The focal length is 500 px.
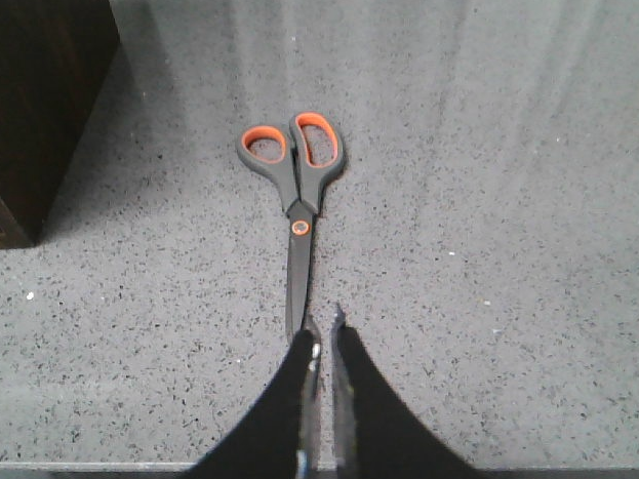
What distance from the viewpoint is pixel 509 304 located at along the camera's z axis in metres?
0.292

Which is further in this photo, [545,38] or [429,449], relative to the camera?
[545,38]

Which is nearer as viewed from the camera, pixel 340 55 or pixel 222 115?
pixel 222 115

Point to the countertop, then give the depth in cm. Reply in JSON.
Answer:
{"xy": [484, 251], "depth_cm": 31.6}

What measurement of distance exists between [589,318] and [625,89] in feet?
0.806

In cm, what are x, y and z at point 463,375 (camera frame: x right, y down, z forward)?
(7.5, 7.1, 26.5)

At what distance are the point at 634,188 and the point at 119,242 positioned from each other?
0.350 meters

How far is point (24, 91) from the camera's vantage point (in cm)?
30.6

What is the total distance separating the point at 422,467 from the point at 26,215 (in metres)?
0.312

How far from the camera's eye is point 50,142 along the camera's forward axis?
0.338 meters

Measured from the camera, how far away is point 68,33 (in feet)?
1.201

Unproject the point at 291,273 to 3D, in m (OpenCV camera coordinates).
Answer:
(-0.017, 0.020, 0.300)

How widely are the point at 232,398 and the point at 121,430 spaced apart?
54mm

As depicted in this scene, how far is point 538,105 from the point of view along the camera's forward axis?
41.2cm

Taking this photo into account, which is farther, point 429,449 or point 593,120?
point 593,120

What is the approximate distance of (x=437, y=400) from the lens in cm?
25.7

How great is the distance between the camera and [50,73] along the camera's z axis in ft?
1.112

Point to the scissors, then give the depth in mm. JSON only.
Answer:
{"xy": [295, 189], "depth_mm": 338}

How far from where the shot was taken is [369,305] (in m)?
0.292
